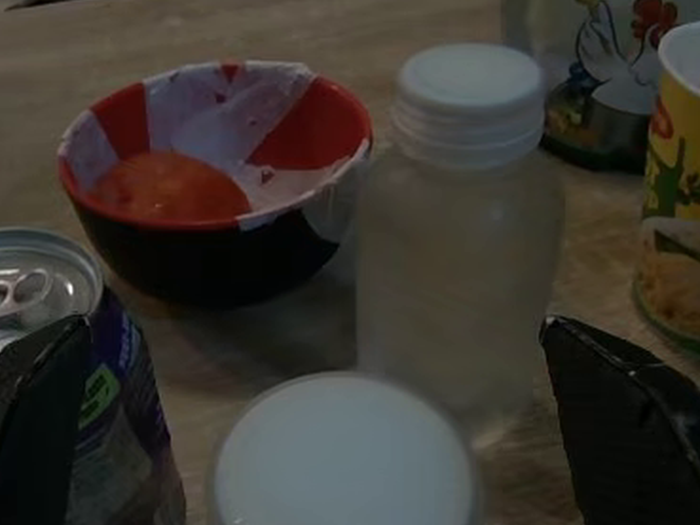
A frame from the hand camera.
[request] Tell me the distance from the camera to the can at pixel [124, 488].
[reply] Around 17.5 centimeters
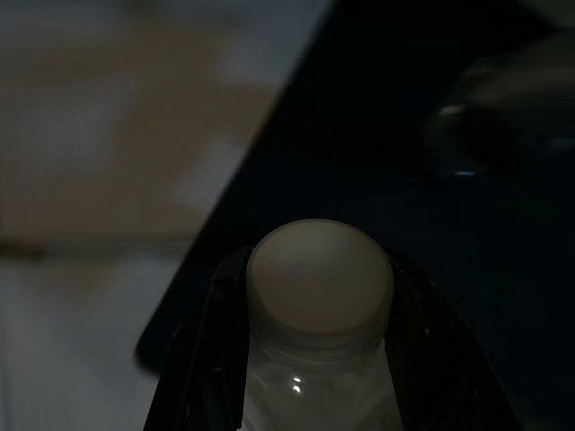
[request] Tell me the distance from the camera to pixel [316, 289].
[reply] Around 8.2 centimeters
